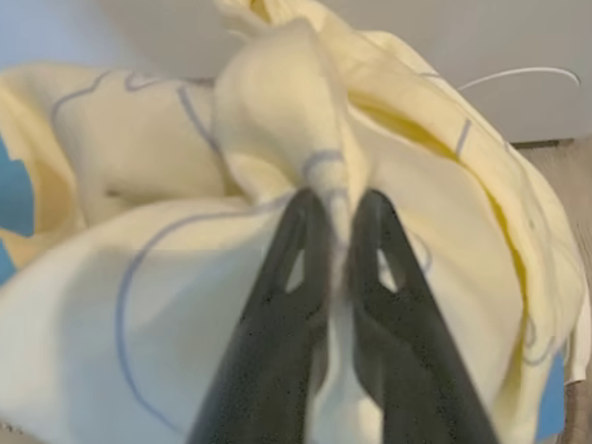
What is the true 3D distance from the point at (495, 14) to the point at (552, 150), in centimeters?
24.1 centimeters.
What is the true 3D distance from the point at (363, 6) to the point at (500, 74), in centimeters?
12.7 centimeters.
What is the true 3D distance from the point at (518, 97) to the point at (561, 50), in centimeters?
5.7 centimeters.
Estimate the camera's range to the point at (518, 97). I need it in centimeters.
42.8 centimeters.
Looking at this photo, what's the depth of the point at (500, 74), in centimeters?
39.4 centimeters.
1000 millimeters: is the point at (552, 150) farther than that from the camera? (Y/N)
N.
